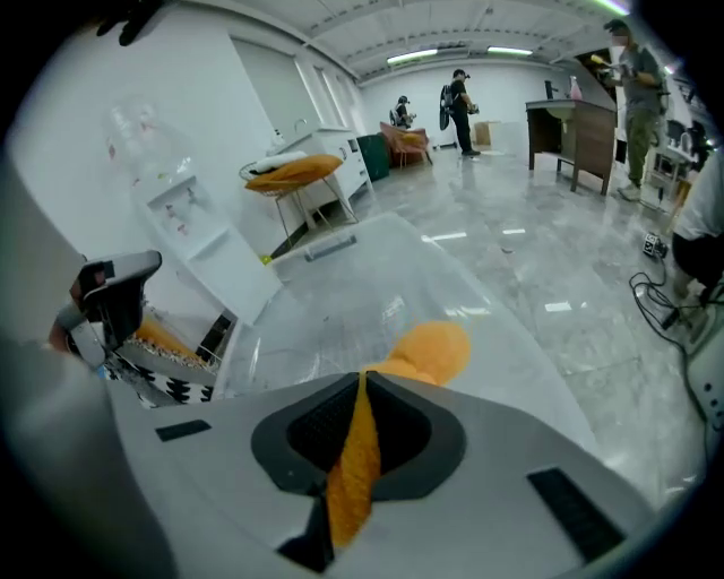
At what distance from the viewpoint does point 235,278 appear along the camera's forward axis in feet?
2.29

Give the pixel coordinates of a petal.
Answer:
[436, 347]

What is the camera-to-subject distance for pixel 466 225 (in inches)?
31.95

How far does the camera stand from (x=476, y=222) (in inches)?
31.73

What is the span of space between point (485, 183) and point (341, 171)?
1.26m

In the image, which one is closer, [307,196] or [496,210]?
[496,210]

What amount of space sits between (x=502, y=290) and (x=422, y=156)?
3436 mm

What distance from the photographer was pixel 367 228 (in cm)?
48.0

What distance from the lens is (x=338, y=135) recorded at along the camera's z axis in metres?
1.23

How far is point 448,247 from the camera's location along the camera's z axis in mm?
740

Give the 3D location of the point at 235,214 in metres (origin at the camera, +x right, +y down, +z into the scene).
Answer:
(-0.827, -0.499, 0.918)

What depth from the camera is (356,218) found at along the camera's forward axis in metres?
1.36

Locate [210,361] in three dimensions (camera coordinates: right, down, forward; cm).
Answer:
(-86.3, 40.5, 74.7)

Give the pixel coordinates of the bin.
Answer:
(373, 288)

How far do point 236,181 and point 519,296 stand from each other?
1.63 metres

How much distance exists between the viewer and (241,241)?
71.5 centimetres

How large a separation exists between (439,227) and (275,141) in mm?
1532

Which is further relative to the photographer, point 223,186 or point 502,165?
point 502,165

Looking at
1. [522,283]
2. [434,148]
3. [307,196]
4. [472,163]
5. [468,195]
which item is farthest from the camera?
[434,148]
